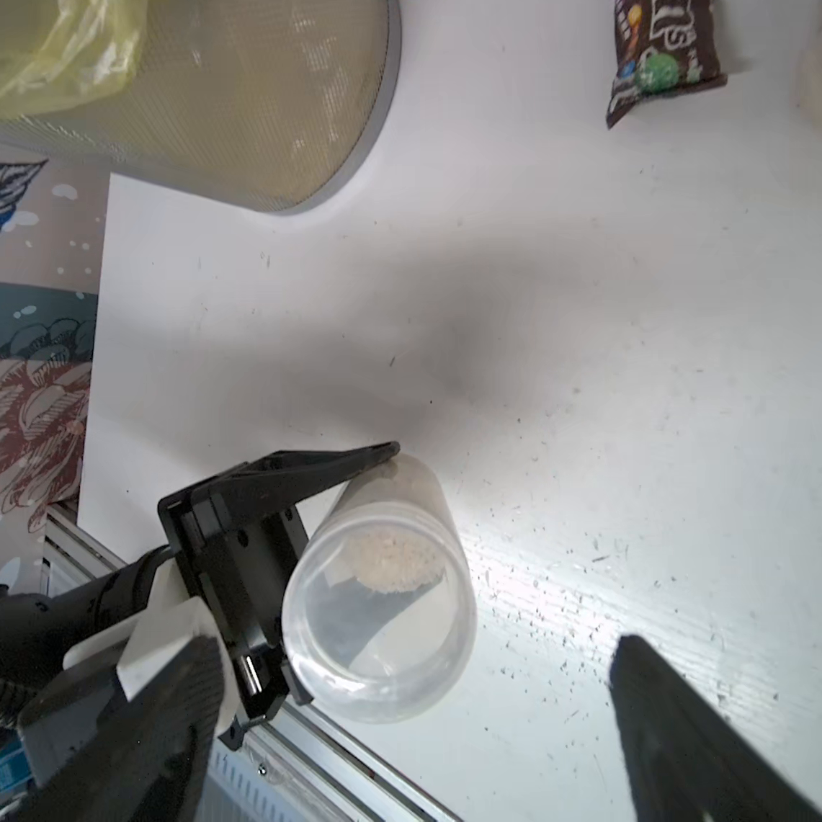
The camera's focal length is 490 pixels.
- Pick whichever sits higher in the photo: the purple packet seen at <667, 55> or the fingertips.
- The purple packet seen at <667, 55>
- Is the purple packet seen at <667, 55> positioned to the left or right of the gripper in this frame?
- Right
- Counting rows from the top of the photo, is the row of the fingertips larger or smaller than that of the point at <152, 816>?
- Smaller
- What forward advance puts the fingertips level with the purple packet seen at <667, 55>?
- 23.6 centimetres
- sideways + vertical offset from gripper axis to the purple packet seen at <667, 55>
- 12.9 centimetres to the right, 11.8 centimetres up
